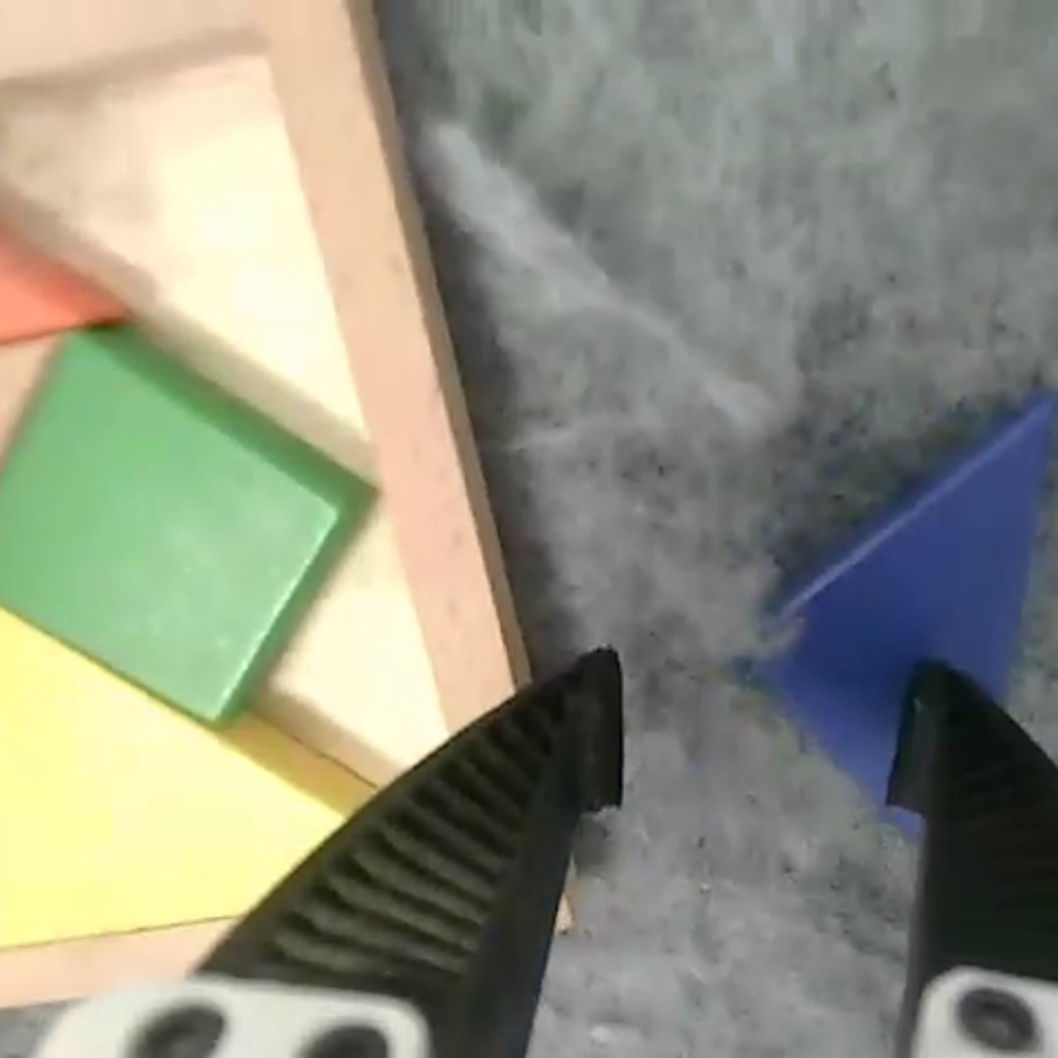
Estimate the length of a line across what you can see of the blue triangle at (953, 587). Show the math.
Actual size ~ 2.5 cm
Opposite edges: (882, 516), (1014, 648)
Size in pixels = sqrt((1014 - 882)**2 + (648 - 516)**2) = 187 px
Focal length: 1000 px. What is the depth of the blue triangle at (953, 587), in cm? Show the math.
Distance = focal length * actual size / size in pixels = 1000 * 2.5 / 187 = 13.4 cm
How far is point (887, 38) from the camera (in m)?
0.112
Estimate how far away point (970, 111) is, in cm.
11.4
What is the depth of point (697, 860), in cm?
14.1
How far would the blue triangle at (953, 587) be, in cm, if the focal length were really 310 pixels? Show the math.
Distance = focal length * actual size / size in pixels = 310 * 2.5 / 187 = 4.1 cm
